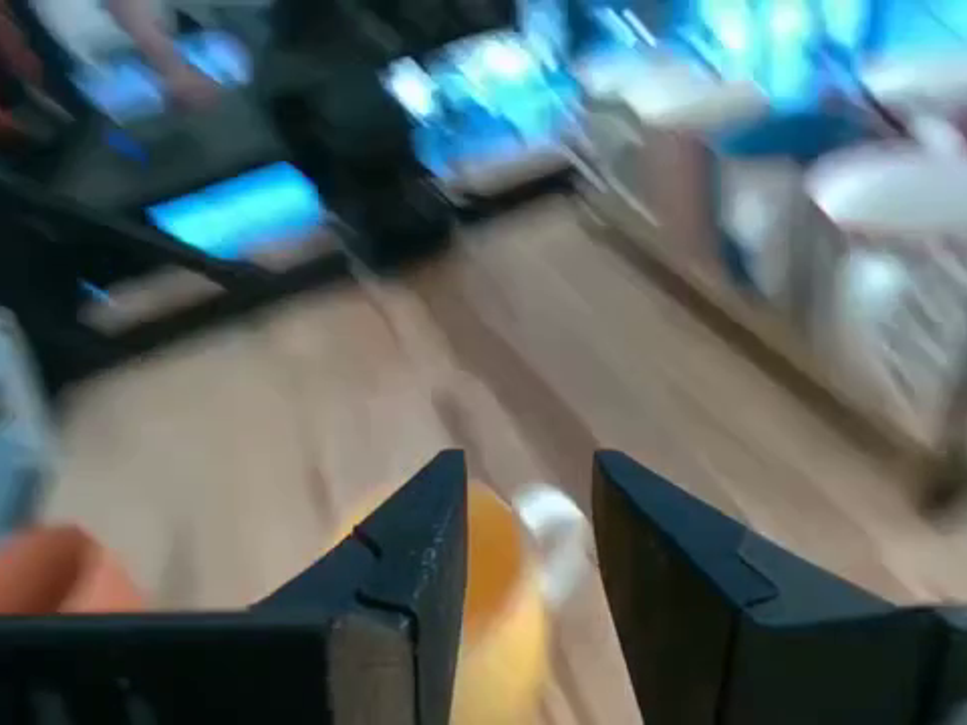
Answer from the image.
**Question:** Fingertips to the mug seen at (927, 204), what's the distance?
**Answer:** 27.0 cm

**Question:** Fingertips to the white handle seen at (550, 514), what's the distance?
**Answer:** 19.3 cm

